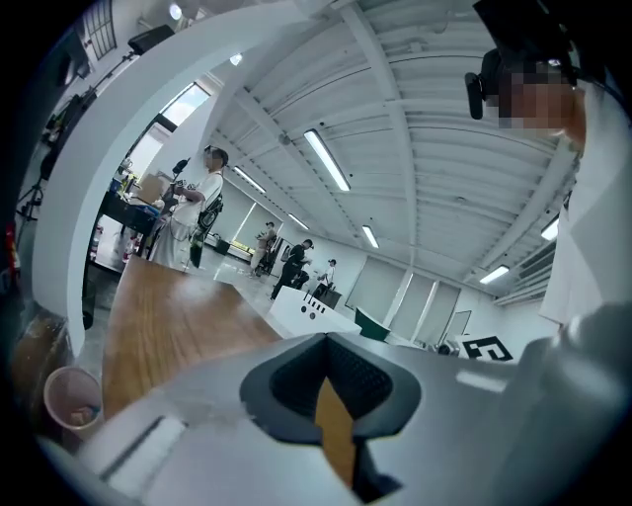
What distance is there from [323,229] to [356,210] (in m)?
1.715

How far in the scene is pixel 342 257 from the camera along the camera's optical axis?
4.618 meters

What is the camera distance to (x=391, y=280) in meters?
4.094

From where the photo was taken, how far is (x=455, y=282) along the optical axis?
3.432 metres

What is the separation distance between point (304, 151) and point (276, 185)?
208.4cm

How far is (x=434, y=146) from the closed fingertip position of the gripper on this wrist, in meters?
2.226

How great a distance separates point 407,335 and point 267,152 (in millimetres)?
5966

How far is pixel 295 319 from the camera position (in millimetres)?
2335

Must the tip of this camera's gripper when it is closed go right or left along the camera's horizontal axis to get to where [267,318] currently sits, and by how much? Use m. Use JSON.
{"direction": "left", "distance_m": 0.906}

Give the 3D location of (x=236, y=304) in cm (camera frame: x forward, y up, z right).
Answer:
(67.3, -24.8, -42.4)

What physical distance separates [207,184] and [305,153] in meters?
1.964

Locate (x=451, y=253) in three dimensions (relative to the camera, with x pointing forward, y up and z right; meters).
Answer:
(2.996, 0.058, 3.254)

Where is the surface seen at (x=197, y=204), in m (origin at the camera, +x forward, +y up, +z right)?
(1.190, 0.517, -1.233)

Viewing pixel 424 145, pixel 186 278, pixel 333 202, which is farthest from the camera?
pixel 333 202

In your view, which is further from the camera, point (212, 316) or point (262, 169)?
point (262, 169)

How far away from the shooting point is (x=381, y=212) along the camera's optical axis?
3212 mm

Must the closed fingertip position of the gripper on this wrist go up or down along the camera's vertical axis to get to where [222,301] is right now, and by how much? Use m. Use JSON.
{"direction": "down", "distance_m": 0.167}

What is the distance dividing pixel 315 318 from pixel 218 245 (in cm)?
420.1

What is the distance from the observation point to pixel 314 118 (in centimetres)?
166.4

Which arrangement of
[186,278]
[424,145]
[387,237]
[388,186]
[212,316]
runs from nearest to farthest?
[212,316] < [186,278] < [424,145] < [388,186] < [387,237]

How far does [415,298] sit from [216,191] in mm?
4951

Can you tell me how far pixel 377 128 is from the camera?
1452mm

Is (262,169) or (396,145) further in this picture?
(262,169)

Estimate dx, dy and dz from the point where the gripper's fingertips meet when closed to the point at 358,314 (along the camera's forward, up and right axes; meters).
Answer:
(4.092, -1.711, 1.133)

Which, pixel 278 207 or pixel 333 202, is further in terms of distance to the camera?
pixel 278 207

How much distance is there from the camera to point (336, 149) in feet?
6.912

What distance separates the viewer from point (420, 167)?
1660 mm
